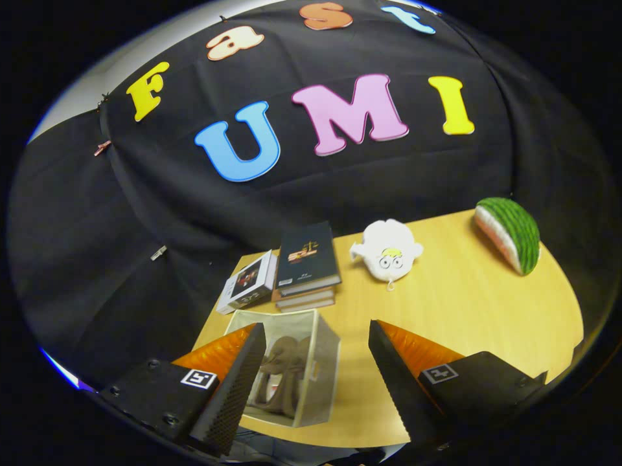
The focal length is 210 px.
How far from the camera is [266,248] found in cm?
99.9

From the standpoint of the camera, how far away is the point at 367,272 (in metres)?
0.625

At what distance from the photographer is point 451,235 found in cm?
60.1

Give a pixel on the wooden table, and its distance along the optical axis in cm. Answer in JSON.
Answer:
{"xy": [467, 311], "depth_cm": 35.9}

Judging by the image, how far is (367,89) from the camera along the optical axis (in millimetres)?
556

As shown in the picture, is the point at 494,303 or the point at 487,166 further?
the point at 487,166

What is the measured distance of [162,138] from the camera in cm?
67.5

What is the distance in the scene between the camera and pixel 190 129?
2.175 ft

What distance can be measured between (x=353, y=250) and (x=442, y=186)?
552 mm

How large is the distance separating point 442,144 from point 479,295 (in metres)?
0.647

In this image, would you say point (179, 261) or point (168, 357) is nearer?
point (168, 357)

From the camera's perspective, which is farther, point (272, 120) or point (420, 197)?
point (420, 197)

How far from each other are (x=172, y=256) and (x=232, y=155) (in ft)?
2.412

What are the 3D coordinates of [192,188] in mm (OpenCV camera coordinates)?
(-523, -229, 821)

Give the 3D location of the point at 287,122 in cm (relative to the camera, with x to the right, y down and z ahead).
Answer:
(-8.7, -45.1, 65.9)

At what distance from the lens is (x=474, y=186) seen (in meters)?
0.728

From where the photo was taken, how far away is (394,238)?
0.541 metres

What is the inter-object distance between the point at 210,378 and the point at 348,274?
614 millimetres

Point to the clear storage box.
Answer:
[312, 376]
